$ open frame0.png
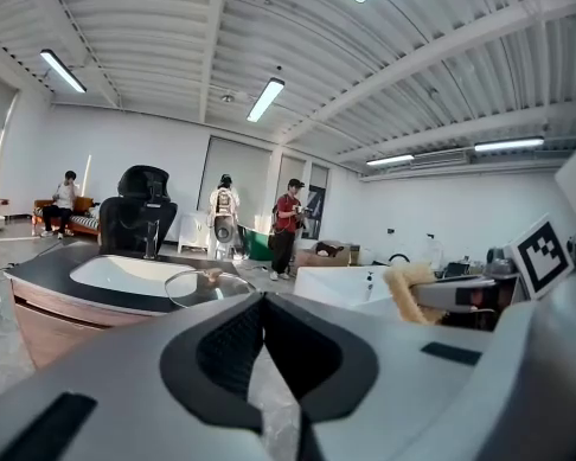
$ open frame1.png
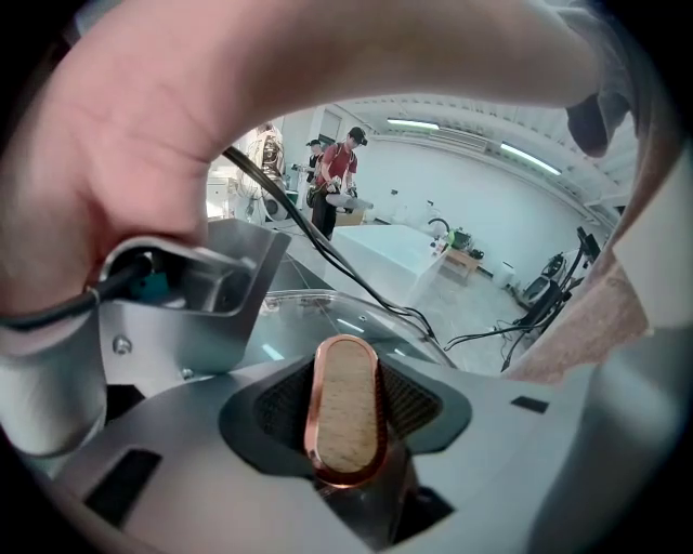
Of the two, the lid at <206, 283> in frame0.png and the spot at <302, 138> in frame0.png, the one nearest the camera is the lid at <206, 283> in frame0.png.
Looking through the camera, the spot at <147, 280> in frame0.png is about 0.6 metres away.
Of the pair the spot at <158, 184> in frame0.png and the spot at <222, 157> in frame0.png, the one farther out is the spot at <222, 157> in frame0.png.
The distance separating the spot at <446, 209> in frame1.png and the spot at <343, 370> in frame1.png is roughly 4.5 metres.
